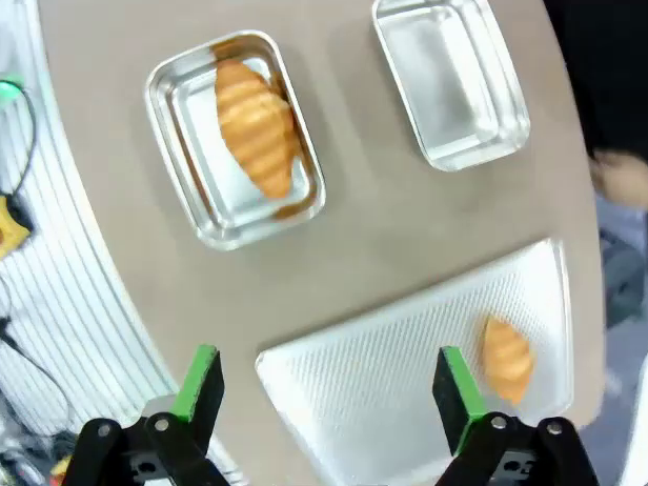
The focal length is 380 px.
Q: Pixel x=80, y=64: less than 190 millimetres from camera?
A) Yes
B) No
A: B
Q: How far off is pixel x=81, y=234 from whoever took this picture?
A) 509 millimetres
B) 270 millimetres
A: A
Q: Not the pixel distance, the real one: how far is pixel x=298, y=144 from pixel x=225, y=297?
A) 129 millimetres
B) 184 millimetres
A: B
